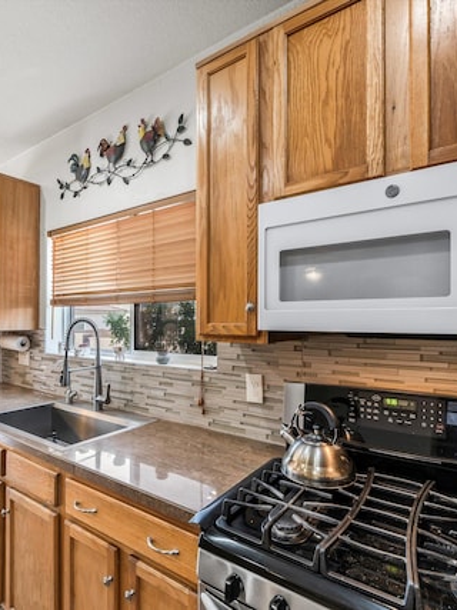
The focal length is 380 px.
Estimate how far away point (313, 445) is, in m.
0.98
